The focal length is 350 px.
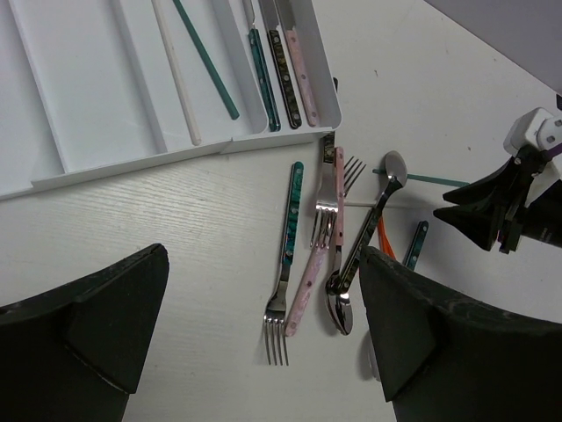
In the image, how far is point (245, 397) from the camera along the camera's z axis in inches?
13.05

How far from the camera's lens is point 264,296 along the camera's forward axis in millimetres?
354

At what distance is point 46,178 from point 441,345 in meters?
0.279

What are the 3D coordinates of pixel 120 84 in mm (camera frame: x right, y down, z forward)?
(-141, -119, 315)

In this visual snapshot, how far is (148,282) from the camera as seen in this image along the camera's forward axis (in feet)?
0.419

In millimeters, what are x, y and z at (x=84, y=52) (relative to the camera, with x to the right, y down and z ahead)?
(-170, -145, 305)

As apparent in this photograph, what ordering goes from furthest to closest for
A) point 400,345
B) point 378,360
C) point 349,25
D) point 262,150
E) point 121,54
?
point 349,25, point 262,150, point 121,54, point 378,360, point 400,345

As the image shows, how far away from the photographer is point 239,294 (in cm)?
34.3

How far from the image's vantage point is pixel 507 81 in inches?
24.38

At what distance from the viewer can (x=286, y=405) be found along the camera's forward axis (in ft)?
1.144

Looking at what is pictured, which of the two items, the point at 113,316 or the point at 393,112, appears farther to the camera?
the point at 393,112

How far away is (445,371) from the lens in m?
0.073

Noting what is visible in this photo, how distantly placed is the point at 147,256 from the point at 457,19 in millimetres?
659

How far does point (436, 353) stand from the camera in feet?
0.253

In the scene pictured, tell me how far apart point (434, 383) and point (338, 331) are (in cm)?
32.5

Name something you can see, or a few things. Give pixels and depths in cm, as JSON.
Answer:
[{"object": "teal chopstick", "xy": [206, 61], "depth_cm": 35.1}, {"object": "teal-handled fork", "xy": [288, 255], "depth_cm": 36.2}, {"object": "tray", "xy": [97, 132], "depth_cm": 30.1}, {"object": "pink-handled fork", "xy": [316, 255], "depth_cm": 38.0}, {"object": "pale chopstick", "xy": [176, 75], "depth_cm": 33.7}, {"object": "black-handled spoon", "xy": [363, 235], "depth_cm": 41.2}]

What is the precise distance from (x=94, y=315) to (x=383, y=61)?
50.0cm

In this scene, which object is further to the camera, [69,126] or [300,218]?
[300,218]
